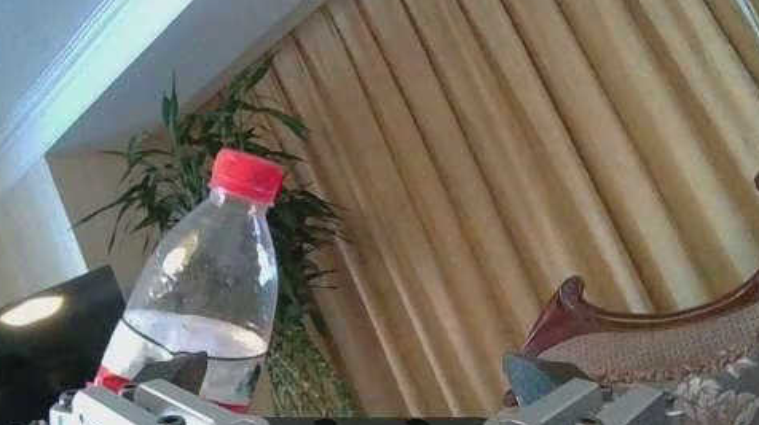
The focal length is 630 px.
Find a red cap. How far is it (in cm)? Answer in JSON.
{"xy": [246, 175], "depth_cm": 28.8}
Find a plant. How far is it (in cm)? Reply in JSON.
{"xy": [165, 177], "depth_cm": 245.9}
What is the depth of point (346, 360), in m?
2.956
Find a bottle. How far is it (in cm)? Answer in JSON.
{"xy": [203, 296], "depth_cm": 28.2}
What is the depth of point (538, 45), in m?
2.273
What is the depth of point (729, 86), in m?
1.932
